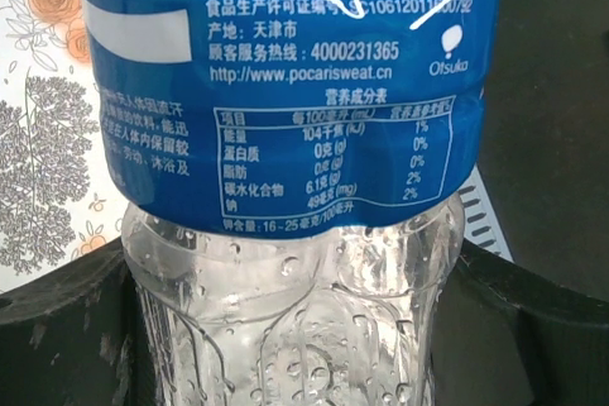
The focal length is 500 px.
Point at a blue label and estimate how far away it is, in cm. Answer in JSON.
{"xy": [292, 8], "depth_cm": 5.4}
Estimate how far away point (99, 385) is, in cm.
8.3
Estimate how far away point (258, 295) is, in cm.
7.8
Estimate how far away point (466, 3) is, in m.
0.060
